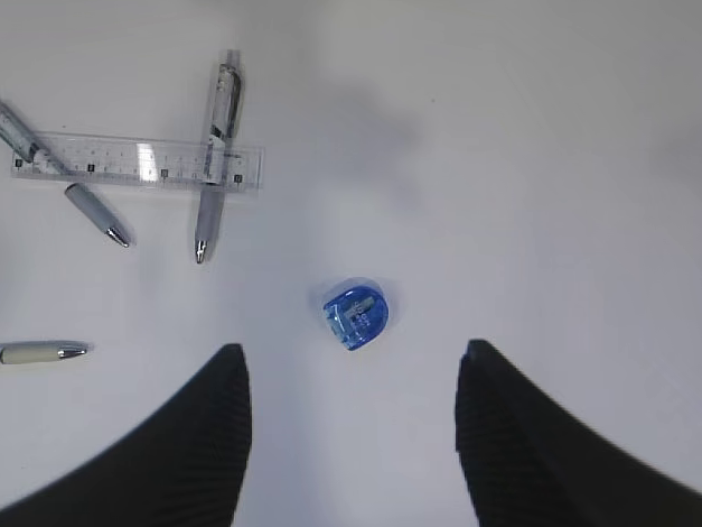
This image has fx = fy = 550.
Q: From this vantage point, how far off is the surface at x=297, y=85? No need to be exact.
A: 0.39 metres
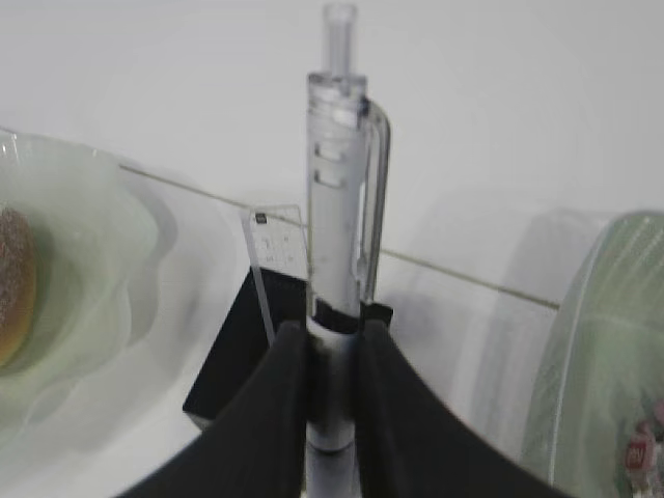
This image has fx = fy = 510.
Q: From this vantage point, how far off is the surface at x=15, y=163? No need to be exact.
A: 0.37 metres
